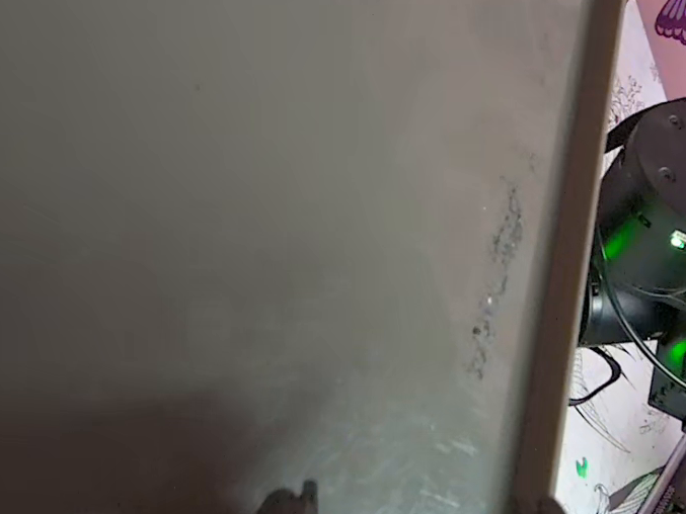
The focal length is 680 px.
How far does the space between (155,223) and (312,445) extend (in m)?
0.042

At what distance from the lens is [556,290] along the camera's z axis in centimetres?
15.9

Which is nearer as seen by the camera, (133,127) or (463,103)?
(133,127)

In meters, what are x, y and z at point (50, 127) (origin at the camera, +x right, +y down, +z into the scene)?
(-0.039, -0.017, 0.097)

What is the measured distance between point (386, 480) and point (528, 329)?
0.049 meters

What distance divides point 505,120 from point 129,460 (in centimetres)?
10.4

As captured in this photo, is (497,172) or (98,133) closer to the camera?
(98,133)

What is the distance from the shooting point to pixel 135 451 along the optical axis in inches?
3.94

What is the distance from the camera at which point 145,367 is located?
4.03 inches

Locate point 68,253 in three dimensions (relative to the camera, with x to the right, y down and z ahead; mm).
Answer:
(-36, -1, 96)

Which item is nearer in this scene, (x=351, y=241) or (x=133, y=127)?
(x=133, y=127)

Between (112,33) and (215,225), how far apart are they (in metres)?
0.031

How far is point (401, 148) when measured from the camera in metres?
0.136

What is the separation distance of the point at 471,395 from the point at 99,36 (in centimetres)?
9.3

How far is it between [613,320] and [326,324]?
0.620 feet

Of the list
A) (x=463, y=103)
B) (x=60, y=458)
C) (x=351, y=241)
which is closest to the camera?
(x=60, y=458)

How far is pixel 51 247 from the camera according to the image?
0.095m

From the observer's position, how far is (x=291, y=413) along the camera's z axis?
116 mm

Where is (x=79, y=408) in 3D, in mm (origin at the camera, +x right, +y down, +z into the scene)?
(-33, 17, 95)

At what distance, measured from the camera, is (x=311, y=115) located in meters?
0.124

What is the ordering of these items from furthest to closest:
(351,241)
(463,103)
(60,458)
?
(463,103), (351,241), (60,458)

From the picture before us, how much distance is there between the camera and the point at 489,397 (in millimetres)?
145

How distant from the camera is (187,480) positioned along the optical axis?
0.105m
